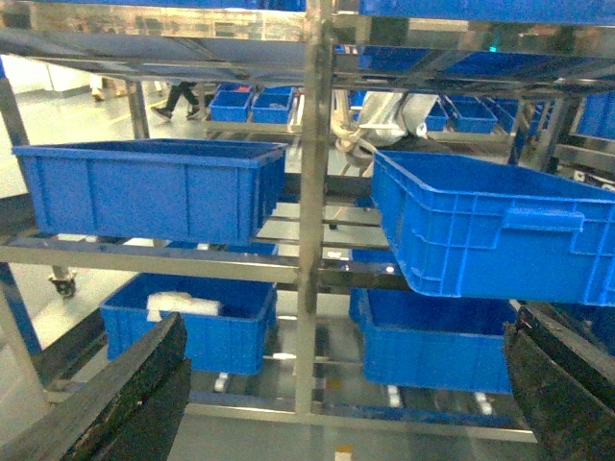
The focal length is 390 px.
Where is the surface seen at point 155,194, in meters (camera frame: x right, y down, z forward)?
(-0.313, -0.089, 0.754)

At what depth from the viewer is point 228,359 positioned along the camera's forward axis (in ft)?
3.328

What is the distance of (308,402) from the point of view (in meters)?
0.913

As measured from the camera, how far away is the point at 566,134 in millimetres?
1255

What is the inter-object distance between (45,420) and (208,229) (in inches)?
28.64

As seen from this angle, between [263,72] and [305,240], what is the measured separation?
17.71 inches

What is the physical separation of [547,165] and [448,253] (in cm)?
98.0

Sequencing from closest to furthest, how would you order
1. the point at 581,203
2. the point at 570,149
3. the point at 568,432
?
the point at 568,432
the point at 581,203
the point at 570,149

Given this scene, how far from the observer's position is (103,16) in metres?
0.570

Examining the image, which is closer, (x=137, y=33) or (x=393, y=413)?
(x=137, y=33)

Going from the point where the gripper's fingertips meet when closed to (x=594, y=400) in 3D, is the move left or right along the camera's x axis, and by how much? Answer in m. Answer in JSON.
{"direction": "right", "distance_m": 0.044}

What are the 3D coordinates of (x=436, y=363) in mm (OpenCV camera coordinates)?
(310, 318, 997)

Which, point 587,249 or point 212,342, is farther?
point 212,342

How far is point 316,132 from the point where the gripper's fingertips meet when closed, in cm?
56.4

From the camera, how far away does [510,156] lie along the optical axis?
1.311 meters

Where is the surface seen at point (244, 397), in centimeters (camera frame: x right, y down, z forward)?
(-18.0, 39.5, 97.3)

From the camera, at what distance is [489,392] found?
1006mm

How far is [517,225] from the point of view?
20.78 inches

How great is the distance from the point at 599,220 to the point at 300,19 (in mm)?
509

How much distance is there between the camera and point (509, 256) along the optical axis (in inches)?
22.12

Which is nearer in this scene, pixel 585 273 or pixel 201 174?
pixel 585 273

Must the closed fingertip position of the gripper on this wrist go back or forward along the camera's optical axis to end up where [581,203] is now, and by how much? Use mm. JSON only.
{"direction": "forward", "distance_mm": 429}

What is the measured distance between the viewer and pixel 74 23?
578 mm

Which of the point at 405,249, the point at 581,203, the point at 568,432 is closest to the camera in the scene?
the point at 568,432

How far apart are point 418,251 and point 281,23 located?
0.395 metres

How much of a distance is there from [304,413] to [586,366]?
94.2 cm

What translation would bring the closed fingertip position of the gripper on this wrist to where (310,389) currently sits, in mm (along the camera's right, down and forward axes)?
(-21, 321, 789)
